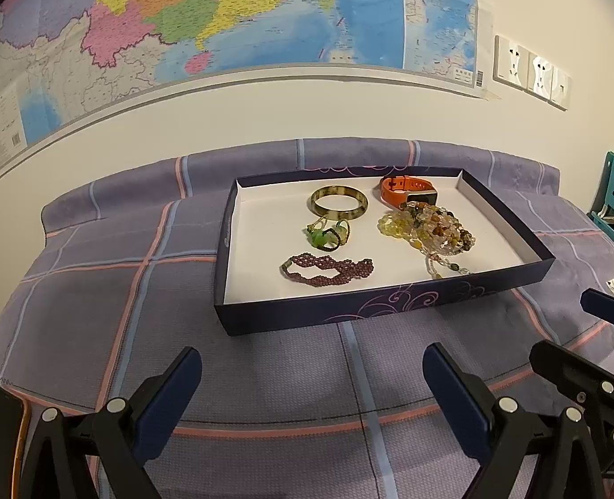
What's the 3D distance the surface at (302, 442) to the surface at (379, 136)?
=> 39.3 cm
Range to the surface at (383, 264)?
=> 22.4 cm
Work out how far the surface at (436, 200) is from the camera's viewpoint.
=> 27.9 cm
